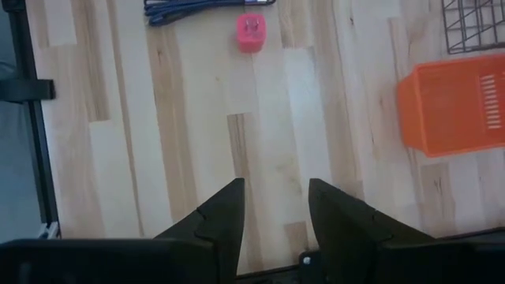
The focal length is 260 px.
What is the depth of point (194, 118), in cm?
33.9
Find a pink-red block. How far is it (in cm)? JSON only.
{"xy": [252, 31], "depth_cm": 30.4}
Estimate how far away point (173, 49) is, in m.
0.336
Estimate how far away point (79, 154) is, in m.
0.329
